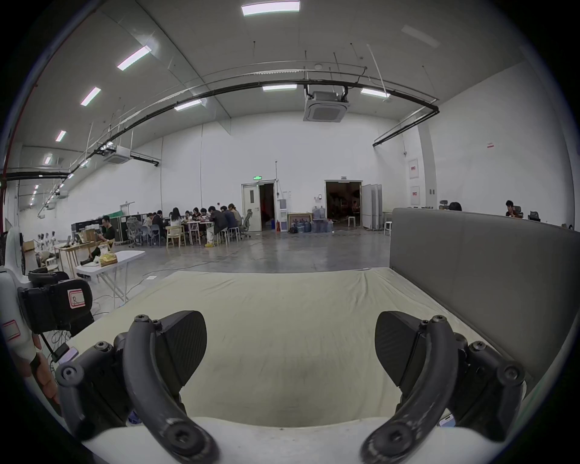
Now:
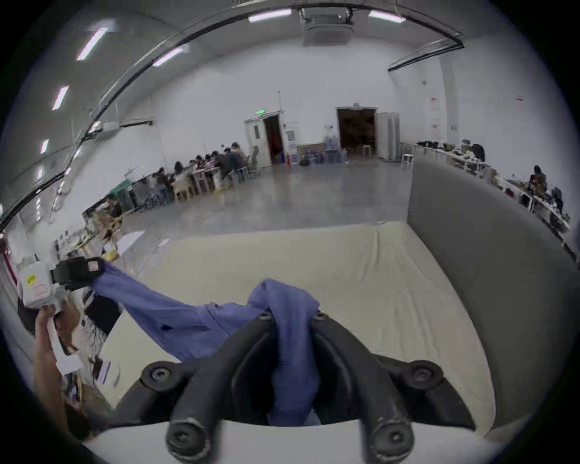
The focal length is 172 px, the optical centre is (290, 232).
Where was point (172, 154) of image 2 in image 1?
[170, 200]
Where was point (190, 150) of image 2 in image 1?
[187, 201]
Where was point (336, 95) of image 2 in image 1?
[325, 168]
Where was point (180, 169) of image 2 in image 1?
[177, 216]
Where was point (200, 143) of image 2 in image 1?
[198, 197]
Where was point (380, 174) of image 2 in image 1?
[364, 241]
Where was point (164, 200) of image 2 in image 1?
[155, 242]
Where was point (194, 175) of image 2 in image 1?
[189, 225]
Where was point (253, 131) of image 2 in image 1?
[249, 196]
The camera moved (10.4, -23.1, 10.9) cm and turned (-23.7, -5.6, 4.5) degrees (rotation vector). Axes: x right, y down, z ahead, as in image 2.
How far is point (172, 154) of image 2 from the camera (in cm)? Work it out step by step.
In image 1: (170, 200)
Lens distortion: too large to triangulate
Depth ≈ 619.7 cm
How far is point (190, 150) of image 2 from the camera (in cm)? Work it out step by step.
In image 1: (187, 201)
Lens distortion: too large to triangulate
Depth ≈ 615.7 cm
